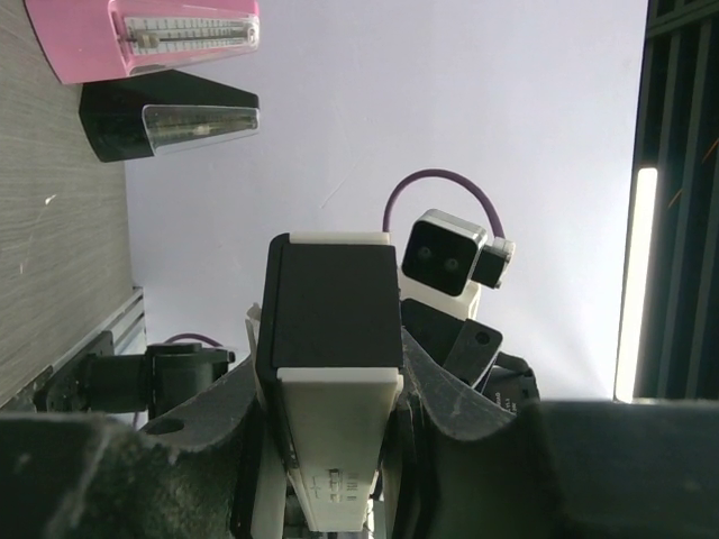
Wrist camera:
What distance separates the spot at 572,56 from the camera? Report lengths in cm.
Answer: approximately 87.6cm
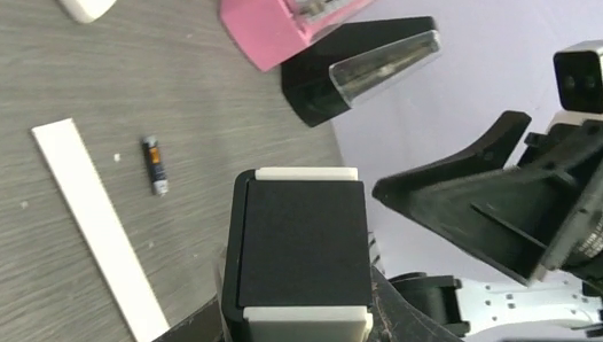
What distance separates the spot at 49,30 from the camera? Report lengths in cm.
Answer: approximately 31.1cm
